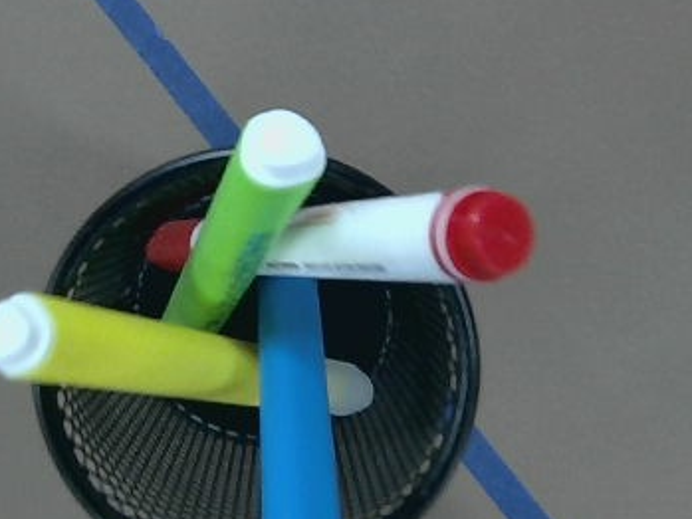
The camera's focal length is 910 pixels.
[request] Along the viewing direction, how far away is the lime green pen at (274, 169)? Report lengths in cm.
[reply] 14.9
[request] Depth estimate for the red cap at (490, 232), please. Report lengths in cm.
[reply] 12.7
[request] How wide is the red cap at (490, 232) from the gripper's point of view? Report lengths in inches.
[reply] 0.5
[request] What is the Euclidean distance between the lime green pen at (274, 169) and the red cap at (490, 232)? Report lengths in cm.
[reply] 3.8
